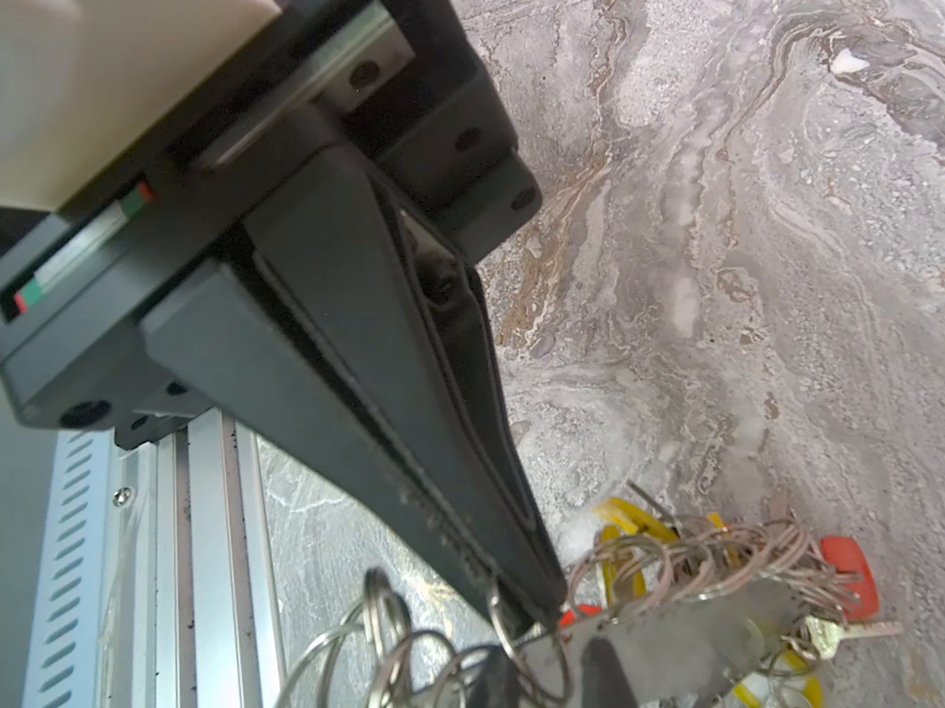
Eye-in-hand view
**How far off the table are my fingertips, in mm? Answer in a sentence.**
The drop is 132 millimetres.

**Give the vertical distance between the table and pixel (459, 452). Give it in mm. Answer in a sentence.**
Its height is 149 millimetres.

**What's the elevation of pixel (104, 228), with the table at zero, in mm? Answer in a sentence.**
It's 186 millimetres up.

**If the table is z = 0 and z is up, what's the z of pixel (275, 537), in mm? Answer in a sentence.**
Its height is 0 millimetres.

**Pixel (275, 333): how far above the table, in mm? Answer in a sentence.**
It's 171 millimetres up.

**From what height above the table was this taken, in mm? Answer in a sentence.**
The camera is at 233 millimetres.

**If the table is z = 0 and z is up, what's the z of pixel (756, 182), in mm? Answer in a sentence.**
It's 0 millimetres up.

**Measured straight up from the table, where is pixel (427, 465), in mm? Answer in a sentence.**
Its height is 150 millimetres.

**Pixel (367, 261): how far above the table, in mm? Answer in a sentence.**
Its height is 172 millimetres.

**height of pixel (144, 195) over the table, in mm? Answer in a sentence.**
It's 187 millimetres up.

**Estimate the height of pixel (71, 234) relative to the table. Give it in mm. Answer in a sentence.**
It's 186 millimetres up.

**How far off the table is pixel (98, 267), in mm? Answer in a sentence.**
It's 183 millimetres up.

